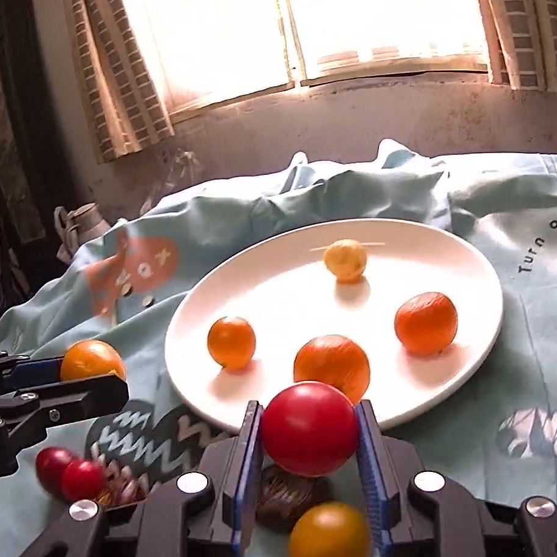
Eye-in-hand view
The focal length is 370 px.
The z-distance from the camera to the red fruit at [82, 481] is 18.8 centimetres.
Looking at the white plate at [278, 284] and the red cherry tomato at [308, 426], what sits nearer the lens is the red cherry tomato.
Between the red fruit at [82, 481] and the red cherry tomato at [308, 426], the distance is 18.4 centimetres.
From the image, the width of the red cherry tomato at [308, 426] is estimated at 2.9 centimetres.
